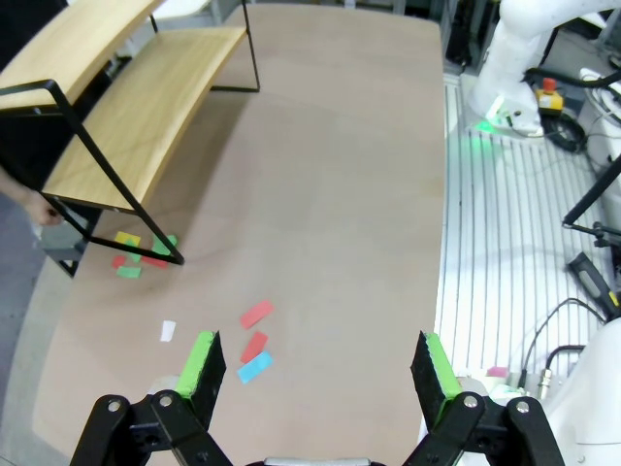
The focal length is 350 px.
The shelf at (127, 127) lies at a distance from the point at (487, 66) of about 82.3 centimetres.
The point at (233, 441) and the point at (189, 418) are 39.8 centimetres apart.
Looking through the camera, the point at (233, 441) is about 40.9 centimetres away.
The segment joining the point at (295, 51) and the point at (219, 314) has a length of 63.2 centimetres.
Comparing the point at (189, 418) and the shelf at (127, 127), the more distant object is the shelf at (127, 127).
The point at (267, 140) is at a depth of 63.8 centimetres.
